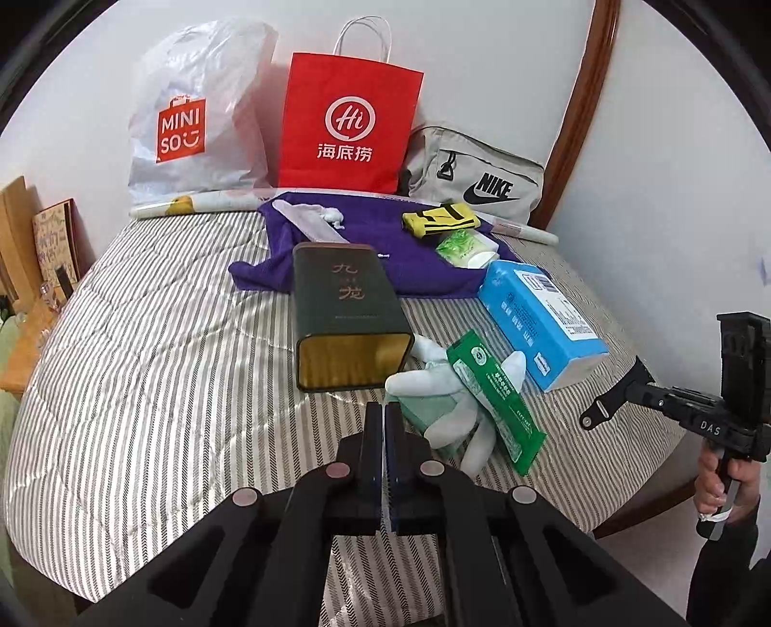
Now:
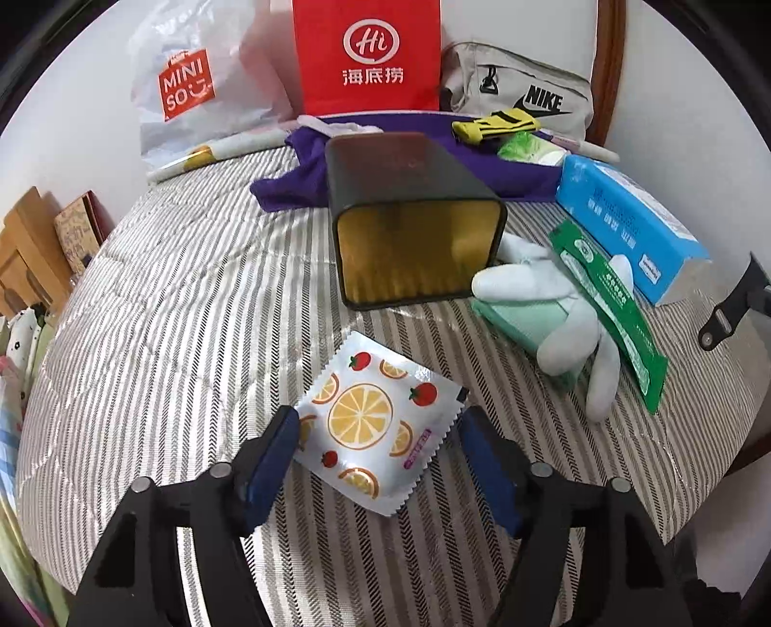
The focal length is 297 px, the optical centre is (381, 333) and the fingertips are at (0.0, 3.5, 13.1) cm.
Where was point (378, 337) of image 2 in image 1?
[319, 414]
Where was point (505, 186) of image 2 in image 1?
[432, 287]
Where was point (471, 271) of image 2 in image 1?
[388, 371]
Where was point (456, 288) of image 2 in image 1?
[376, 381]
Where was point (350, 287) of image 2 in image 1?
[302, 377]
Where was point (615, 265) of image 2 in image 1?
[509, 362]
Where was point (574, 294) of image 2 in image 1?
[463, 390]
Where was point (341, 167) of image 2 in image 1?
[305, 283]
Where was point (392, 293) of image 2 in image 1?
[331, 383]
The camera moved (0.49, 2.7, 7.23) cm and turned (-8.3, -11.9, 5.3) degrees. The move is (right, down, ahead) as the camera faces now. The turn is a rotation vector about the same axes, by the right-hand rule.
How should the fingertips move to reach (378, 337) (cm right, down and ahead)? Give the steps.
In image 1: (319, 414)
Lens distortion: too large to triangulate
Depth ≈ 14.6 cm
Right of the camera = (x - centre x) * depth / focal length = (378 - 381) * 14.6 / 297 = -0.1 cm
Down from the camera = (y - centre y) * depth / focal length = (337 - 333) * 14.6 / 297 = 0.2 cm
Offset = (right, down, depth) - fingertips = (-0.1, 0.2, 14.6) - (0.0, 3.5, 13.1) = (-0.1, -3.3, 1.5) cm
Between the fingers? no
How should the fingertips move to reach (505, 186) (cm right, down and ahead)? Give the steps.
In image 1: (432, 287)
Lens distortion: too large to triangulate
Depth ≈ 22.9 cm
Right of the camera ≈ 11.3 cm
Down from the camera ≈ -13.4 cm
Offset = (right, down, depth) - fingertips = (11.3, -13.4, 22.9) - (0.0, 3.5, 13.1) = (11.3, -16.9, 9.8) cm
Between the fingers? no
